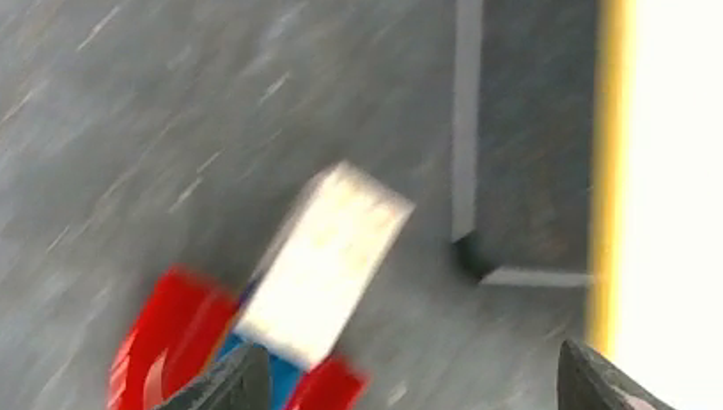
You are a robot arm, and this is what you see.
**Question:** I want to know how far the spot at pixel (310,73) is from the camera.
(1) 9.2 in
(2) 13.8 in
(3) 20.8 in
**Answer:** (2)

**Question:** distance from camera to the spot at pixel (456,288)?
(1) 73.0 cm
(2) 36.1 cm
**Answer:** (2)

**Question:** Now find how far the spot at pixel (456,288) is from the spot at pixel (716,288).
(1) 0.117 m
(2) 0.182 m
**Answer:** (1)

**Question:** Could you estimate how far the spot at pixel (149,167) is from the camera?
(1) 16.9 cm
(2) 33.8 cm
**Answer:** (2)

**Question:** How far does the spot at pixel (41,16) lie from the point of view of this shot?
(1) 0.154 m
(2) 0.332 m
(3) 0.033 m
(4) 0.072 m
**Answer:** (2)

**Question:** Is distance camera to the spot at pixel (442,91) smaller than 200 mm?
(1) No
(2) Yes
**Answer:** (1)

